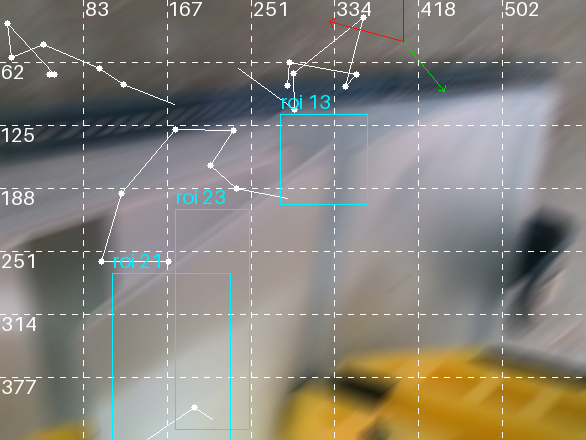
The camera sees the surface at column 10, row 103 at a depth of 84 mm.
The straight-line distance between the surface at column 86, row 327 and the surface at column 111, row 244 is 13 mm.
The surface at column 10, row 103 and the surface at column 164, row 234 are 31 mm apart.
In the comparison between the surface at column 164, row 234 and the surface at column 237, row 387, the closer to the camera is the surface at column 164, row 234.
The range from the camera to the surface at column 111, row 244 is 94 mm.
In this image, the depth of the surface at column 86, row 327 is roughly 95 mm.
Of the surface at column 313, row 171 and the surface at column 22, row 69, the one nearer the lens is the surface at column 22, row 69.
